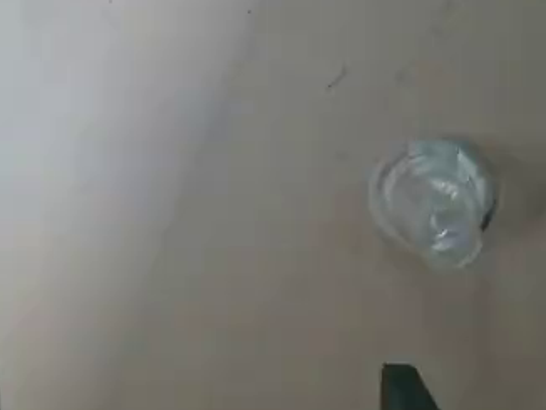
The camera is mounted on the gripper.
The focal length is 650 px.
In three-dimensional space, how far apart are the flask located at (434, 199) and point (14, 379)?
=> 401 millimeters
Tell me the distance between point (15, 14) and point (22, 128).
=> 97 millimeters
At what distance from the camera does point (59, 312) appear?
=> 570 millimeters
